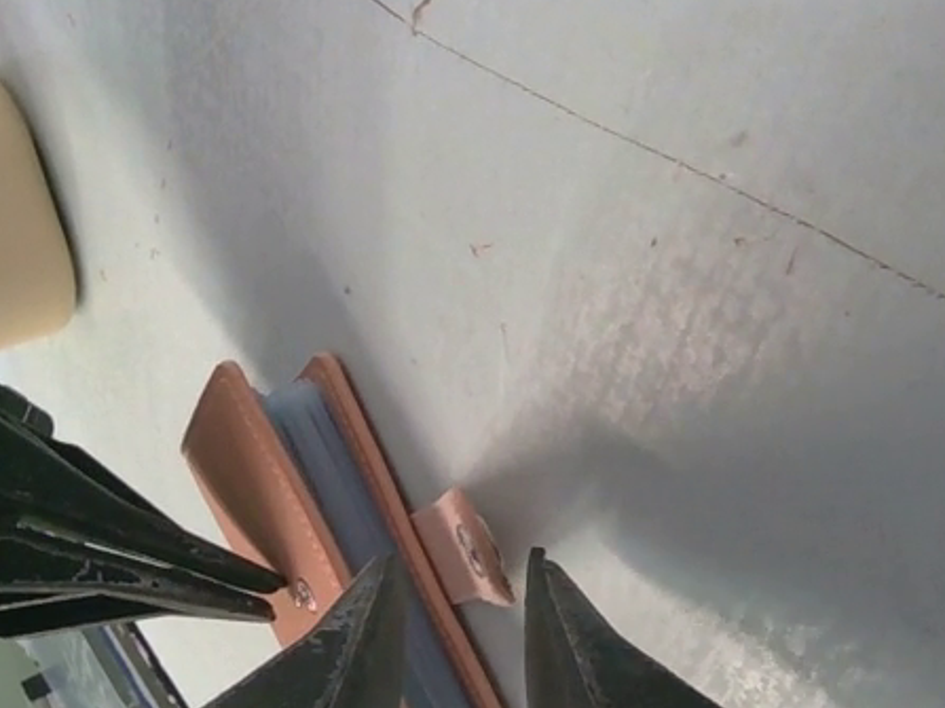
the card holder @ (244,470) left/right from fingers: left by 5 centimeters
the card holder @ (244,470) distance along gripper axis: 5 centimeters
